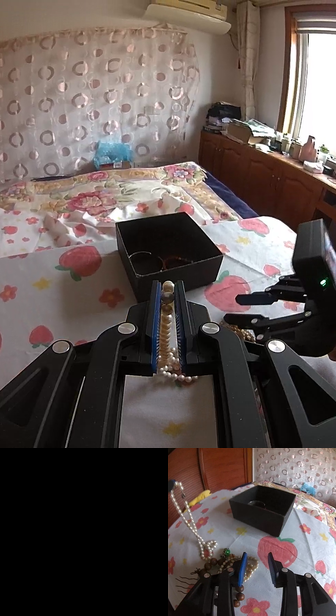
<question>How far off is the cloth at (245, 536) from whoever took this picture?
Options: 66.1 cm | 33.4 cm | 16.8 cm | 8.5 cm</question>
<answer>16.8 cm</answer>
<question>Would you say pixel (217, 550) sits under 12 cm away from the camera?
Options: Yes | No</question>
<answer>No</answer>
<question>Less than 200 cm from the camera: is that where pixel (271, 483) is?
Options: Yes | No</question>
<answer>Yes</answer>
